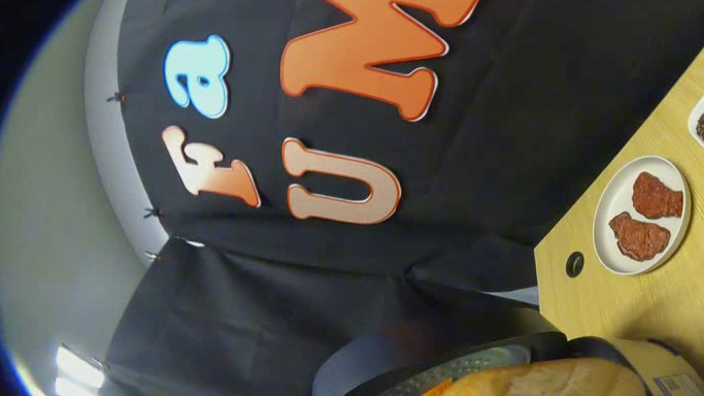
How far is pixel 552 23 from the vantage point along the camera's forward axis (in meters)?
0.386

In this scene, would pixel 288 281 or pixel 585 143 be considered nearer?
pixel 585 143

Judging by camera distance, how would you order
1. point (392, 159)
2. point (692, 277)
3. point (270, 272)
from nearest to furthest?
1. point (692, 277)
2. point (392, 159)
3. point (270, 272)

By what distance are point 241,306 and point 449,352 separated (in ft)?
3.344

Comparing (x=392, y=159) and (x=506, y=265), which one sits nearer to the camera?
(x=392, y=159)

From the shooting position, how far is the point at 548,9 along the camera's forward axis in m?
0.373

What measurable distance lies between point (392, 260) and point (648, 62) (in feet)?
2.728

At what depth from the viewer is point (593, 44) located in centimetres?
38.0

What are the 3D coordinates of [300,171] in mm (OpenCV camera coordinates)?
(-120, -68, 748)

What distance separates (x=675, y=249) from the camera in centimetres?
25.9

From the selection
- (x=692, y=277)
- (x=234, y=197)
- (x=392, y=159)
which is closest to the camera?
(x=692, y=277)

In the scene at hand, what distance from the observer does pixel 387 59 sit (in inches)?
20.74

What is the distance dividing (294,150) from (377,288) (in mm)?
545

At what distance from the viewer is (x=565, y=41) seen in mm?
400

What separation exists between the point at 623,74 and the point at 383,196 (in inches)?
22.64

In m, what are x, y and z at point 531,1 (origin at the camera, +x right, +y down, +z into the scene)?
(0.234, -0.365, 0.375)

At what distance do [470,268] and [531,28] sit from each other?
74.8cm

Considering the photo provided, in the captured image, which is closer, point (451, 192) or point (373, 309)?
point (451, 192)

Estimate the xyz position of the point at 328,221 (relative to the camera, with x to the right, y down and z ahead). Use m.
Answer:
(-0.062, 0.065, 0.847)

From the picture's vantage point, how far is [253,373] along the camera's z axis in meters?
1.037

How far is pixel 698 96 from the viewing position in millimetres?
265

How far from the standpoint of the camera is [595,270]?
1.467 ft

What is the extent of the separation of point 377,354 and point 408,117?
19.90 inches
